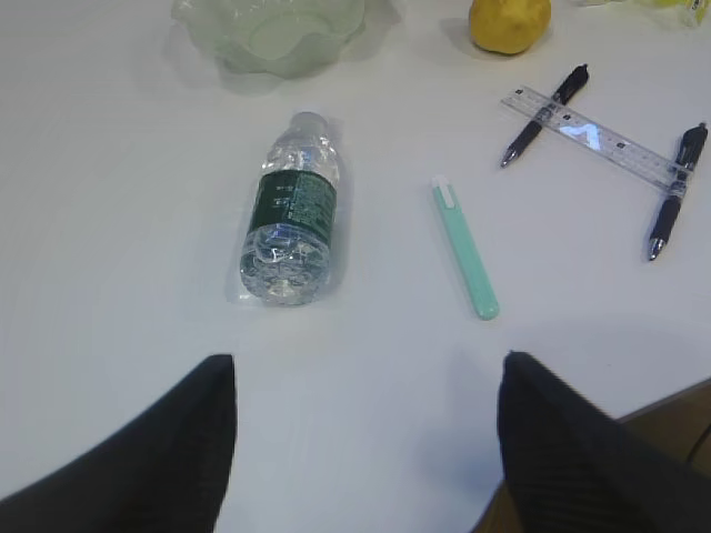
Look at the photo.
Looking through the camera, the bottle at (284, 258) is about 0.355 m away.
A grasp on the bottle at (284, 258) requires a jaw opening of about 0.056 m.
